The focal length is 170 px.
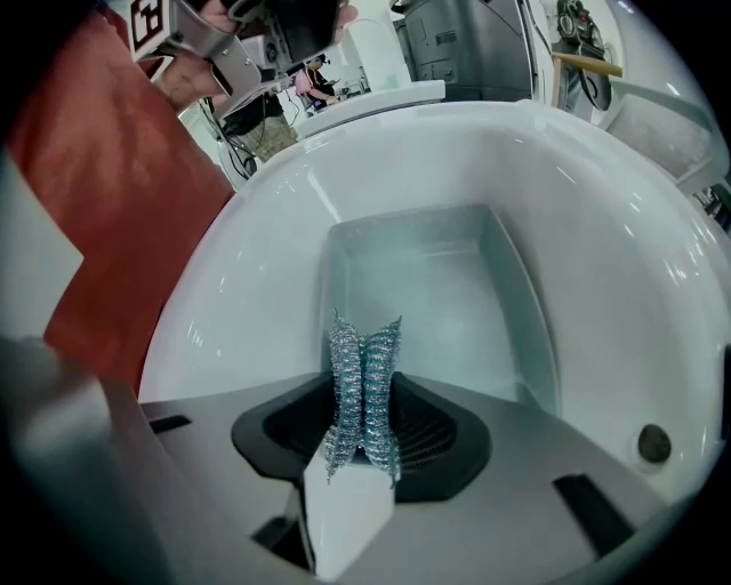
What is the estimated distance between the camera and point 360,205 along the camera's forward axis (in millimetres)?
184

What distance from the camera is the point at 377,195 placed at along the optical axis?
179 mm

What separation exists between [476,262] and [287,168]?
23.7cm

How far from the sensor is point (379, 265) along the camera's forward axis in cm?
18.0

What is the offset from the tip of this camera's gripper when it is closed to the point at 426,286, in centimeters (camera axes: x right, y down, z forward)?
(6.3, -5.8, 5.0)

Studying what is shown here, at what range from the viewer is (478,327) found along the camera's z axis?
0.126 metres

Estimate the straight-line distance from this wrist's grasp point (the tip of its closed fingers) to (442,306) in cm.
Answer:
9.1

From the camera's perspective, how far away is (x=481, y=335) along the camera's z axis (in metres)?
0.122

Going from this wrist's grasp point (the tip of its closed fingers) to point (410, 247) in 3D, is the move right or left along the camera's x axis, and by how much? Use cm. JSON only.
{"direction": "right", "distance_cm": 5.4}

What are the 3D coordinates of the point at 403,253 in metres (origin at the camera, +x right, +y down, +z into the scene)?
(0.040, -0.040, 0.179)

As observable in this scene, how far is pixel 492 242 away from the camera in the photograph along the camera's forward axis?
0.471ft

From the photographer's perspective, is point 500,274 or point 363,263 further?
point 363,263

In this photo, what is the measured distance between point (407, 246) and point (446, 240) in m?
0.041

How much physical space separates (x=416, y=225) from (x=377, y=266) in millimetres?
57

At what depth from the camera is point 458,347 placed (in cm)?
12.4

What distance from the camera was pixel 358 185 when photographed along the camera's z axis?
6.89 inches

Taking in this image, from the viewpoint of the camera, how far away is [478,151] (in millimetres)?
127

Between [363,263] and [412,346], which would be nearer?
[412,346]

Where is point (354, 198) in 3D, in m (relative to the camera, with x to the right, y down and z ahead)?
(-0.013, -0.104, 0.181)

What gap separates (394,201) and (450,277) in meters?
0.102

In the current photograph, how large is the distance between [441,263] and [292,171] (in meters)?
0.197

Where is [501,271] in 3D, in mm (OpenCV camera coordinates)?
(123, -18, 133)

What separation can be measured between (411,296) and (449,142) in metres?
0.167
